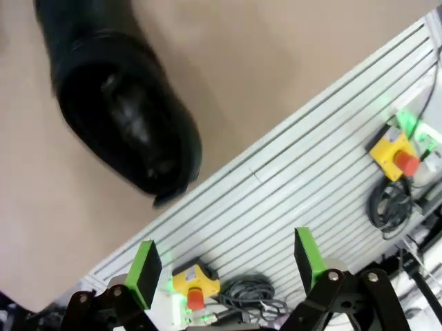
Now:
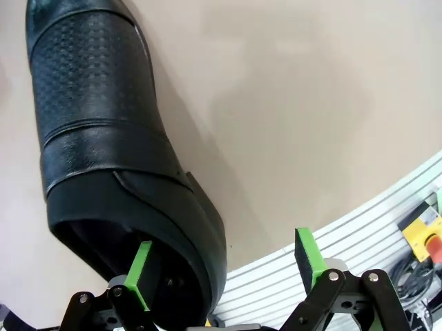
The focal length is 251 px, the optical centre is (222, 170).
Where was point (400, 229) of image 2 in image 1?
[367, 152]
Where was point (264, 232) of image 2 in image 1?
[227, 130]
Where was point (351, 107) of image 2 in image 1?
[281, 14]
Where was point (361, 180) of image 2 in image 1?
[304, 74]
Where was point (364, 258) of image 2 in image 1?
[336, 187]
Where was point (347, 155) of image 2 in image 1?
[285, 52]
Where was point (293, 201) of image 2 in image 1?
[247, 97]
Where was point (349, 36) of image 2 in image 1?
out of view
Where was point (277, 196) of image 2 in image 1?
[233, 93]
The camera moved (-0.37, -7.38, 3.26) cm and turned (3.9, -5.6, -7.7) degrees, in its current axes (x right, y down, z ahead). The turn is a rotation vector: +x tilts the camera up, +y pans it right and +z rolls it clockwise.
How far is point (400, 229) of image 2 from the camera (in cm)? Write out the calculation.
In image 1: (367, 152)
Lens distortion: too large to triangulate
Depth ≈ 36.8 cm
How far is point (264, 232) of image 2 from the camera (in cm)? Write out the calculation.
In image 1: (227, 130)
Lens distortion: small
With the camera's turn undone = (227, 130) rotated by (-3.9, 5.6, 7.7) degrees = (256, 150)
Parallax in y = 150 - 232 = -82 px
Pixels from centre = 150 - 170 = -20 px
Depth = (focal length * move down - pixels from centre * move ahead) / parallax = (251 * (-7.38) - (-20) * 3.26) / (-82) = (-1852.38 - (-65.2)) / (-82) = -1787.18 / (-82) = 21.8 cm
